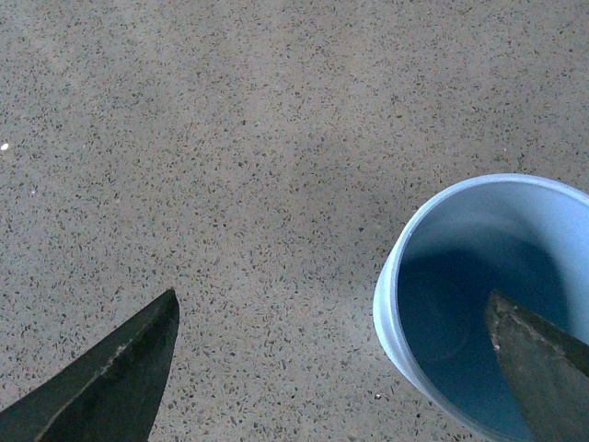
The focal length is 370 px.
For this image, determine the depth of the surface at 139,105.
Roughly 26.1 centimeters

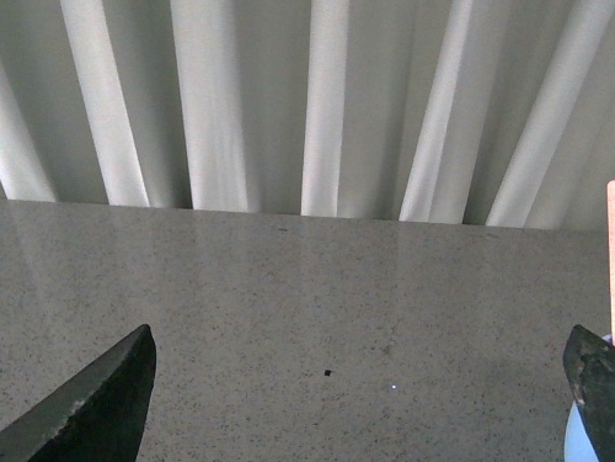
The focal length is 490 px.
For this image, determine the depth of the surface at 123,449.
Roughly 8.5 centimeters

